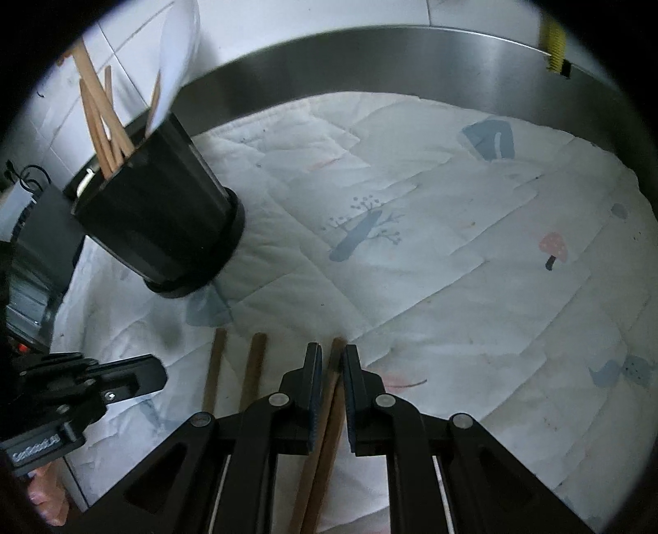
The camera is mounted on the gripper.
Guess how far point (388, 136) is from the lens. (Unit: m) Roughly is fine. Looks like 0.18 metres.
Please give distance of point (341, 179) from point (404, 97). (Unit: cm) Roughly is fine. I get 9 centimetres.
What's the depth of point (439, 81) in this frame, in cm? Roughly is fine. 14 centimetres or so.
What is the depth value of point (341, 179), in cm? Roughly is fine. Maybe 19 centimetres.
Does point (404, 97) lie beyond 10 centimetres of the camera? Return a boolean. True
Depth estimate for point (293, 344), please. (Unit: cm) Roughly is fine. Maybe 14 centimetres.
